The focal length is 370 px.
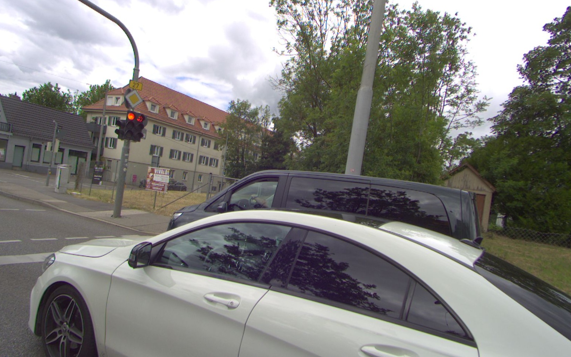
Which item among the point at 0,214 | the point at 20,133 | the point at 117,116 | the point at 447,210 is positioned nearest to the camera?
the point at 447,210

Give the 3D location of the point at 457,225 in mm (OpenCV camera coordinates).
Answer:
(1834, 491, 4021)

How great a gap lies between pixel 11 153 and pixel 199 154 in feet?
92.7

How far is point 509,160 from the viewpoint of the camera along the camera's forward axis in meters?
21.1

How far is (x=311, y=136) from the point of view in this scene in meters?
29.0

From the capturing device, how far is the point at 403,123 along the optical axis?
12618 millimetres

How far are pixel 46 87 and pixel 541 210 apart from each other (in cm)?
5506

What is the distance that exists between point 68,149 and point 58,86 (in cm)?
1290

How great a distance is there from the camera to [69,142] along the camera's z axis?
40.4 meters

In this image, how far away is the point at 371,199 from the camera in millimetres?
4580

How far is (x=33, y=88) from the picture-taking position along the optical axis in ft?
160

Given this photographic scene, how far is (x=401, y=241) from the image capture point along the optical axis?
1873mm

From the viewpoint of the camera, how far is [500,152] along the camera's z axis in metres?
22.0

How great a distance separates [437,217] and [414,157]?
28.1 feet

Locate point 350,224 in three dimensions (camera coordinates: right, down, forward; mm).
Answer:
(360, 246, 2045)

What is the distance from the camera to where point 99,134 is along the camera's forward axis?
50.1m

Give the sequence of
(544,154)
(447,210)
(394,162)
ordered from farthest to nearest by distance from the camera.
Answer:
(544,154), (394,162), (447,210)

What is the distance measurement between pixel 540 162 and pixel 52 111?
46.4 meters

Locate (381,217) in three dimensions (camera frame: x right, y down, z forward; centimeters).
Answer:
(60, 24, 234)

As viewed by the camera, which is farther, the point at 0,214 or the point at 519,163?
the point at 519,163

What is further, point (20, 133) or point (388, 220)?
point (20, 133)

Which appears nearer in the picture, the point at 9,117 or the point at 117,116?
the point at 9,117

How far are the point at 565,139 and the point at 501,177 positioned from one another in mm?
3930
